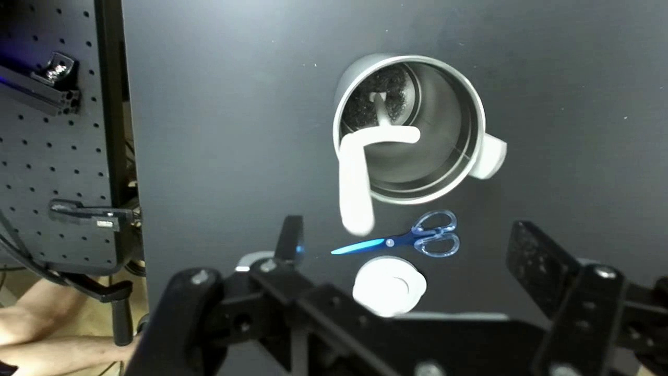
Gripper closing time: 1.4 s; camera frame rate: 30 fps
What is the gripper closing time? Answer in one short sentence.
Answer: The gripper closing time is 1.4 s.
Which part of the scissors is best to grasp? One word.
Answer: Handles
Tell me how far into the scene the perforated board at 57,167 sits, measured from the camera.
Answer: approx. 0.470 m
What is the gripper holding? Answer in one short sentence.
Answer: The gripper doesn't appear to be holding anything.
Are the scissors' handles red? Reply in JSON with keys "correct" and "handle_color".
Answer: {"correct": false, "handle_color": "blue"}
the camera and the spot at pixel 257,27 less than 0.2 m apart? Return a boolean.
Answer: false
